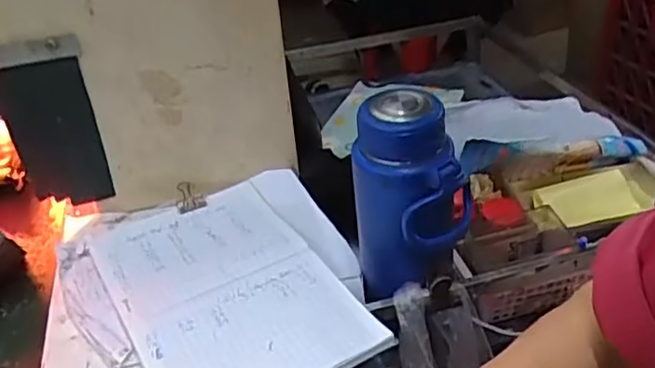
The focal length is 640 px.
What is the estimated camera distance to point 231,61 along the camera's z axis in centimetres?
71.8

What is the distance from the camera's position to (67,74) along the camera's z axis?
0.681 meters

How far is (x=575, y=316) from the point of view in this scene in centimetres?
39.9

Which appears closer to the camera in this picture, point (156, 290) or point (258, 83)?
point (156, 290)

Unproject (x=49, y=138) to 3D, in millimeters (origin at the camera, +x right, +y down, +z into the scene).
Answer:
(-311, -51, 720)

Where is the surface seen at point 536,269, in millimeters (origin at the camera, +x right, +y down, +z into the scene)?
(218, 89, 670)

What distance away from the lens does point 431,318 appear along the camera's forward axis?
2.144 ft

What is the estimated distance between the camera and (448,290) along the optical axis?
642mm

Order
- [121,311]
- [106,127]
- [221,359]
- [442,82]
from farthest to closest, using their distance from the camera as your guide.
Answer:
[442,82] > [106,127] > [121,311] > [221,359]

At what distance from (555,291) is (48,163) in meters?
0.597

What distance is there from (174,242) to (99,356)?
167 mm

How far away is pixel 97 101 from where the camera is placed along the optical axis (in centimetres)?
70.6

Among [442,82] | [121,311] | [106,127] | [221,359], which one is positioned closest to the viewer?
[221,359]

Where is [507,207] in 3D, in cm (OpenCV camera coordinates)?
(21.1, 2.8, 75.5)

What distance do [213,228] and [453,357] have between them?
30.5 centimetres

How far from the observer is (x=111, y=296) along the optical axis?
65.7 cm

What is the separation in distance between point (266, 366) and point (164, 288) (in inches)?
5.93

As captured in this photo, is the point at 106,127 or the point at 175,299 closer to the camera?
the point at 175,299

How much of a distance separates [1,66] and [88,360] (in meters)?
0.329

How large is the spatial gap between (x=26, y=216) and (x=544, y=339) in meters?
0.713

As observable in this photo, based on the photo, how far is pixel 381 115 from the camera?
587 mm

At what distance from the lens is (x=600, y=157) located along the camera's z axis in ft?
2.686

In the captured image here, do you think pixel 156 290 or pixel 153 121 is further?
pixel 153 121
